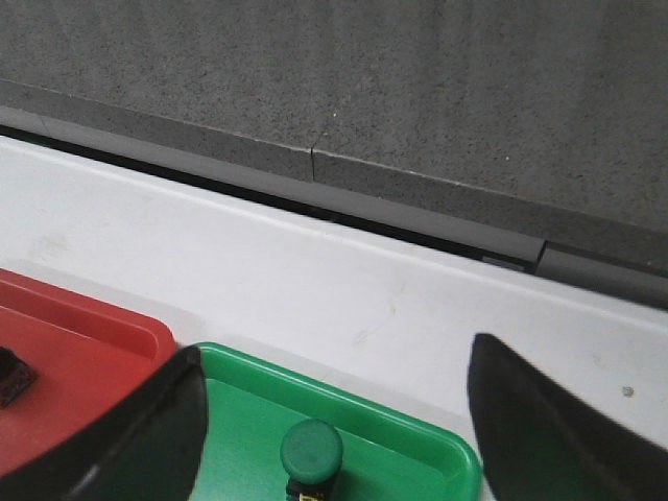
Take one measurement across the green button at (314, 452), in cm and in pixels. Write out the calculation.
Real size ~ 3.7 cm
Edges: (281, 452), (341, 452)
Size in pixels = 341 - 281 = 60 px
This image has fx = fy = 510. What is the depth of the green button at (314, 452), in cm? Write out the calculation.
Depth = focal length * real size / size in pixels = 510 * 3.7 / 60 = 31.4 cm
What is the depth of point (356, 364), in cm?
43.8
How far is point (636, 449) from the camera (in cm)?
6.9
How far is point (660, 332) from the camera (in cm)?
45.2
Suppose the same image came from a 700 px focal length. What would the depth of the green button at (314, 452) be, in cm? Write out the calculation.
Depth = focal length * real size / size in pixels = 700 * 3.7 / 60 = 43.2 cm
